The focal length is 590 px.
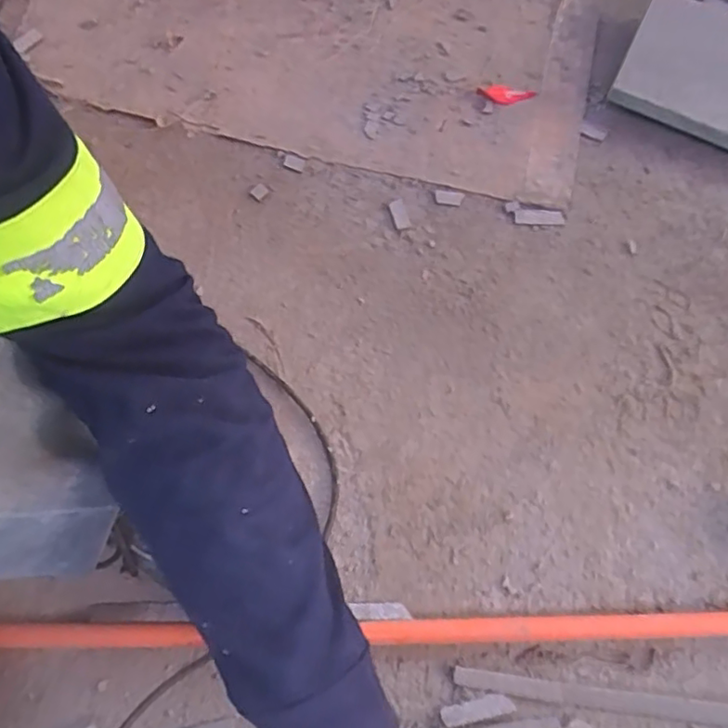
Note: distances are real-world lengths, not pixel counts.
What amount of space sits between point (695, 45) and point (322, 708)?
0.845 metres

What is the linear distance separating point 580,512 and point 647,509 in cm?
6.6

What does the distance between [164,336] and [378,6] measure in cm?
73.7

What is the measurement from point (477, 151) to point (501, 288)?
185 mm

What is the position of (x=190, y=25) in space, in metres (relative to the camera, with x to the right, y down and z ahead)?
(-0.241, -0.471, 0.814)

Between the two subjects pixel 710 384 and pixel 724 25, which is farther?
pixel 724 25

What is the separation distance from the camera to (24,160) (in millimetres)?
212

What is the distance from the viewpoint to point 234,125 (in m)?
0.737

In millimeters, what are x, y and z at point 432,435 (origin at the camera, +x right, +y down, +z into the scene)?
(71, 75, 607)

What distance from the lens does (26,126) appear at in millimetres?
214

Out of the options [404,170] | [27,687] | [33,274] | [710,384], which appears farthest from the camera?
[404,170]

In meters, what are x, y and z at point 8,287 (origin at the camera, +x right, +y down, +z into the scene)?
(-0.136, -0.029, 0.222)

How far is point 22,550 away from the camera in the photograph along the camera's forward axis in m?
0.296

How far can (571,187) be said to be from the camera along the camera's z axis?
720 millimetres

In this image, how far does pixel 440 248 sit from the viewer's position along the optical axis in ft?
2.226

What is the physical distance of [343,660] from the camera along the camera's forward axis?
0.930 ft

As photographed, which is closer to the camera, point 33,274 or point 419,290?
point 33,274

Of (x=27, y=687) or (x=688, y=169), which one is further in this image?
(x=688, y=169)

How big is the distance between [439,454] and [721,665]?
31.4cm

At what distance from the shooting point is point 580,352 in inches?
25.00

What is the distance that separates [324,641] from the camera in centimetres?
28.3

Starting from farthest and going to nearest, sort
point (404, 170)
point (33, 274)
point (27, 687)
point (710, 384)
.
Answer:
point (404, 170), point (710, 384), point (27, 687), point (33, 274)

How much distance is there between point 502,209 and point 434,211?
0.083m
